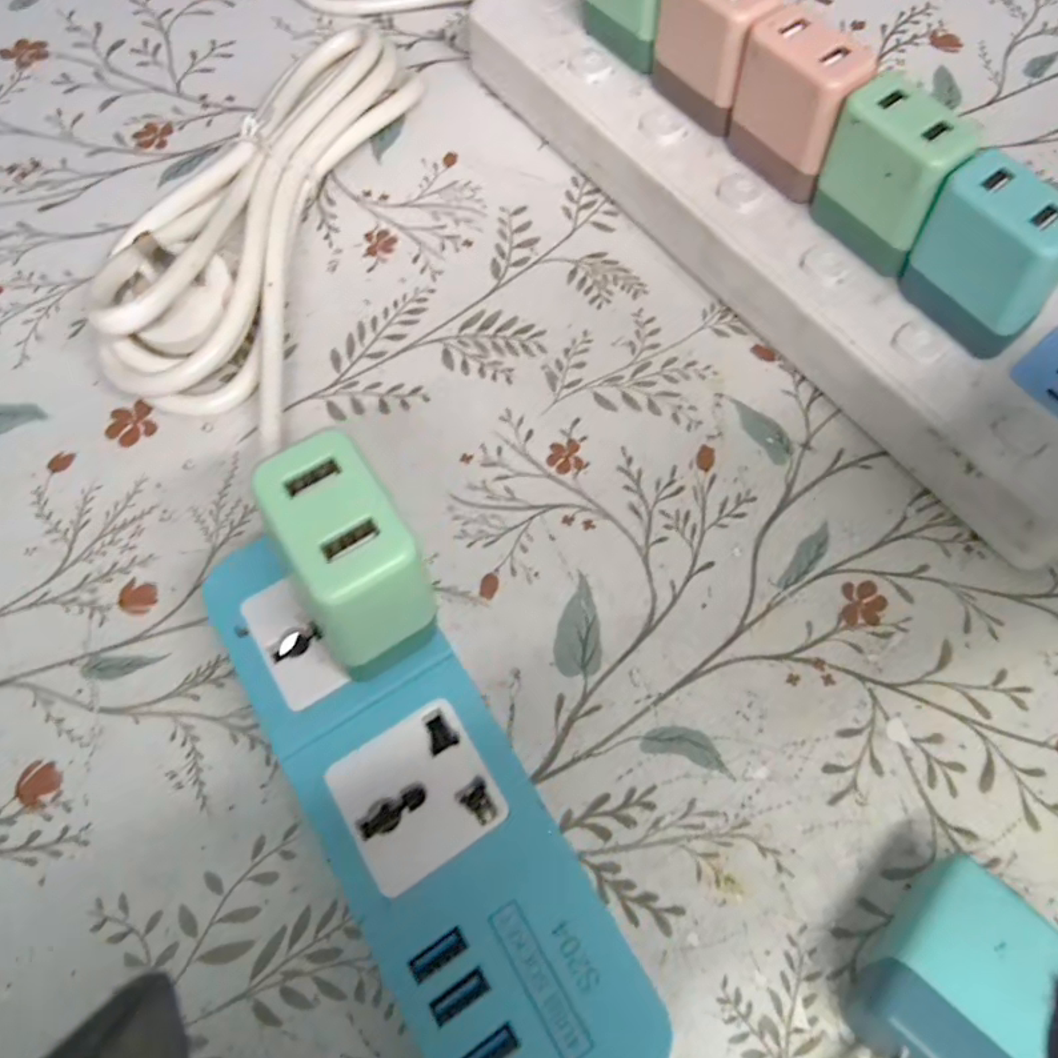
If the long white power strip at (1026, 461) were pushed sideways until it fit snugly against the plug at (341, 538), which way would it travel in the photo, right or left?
left
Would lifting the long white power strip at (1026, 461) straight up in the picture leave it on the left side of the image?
no
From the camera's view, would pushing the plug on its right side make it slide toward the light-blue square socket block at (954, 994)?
no
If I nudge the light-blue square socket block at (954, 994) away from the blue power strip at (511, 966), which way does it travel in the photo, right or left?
right
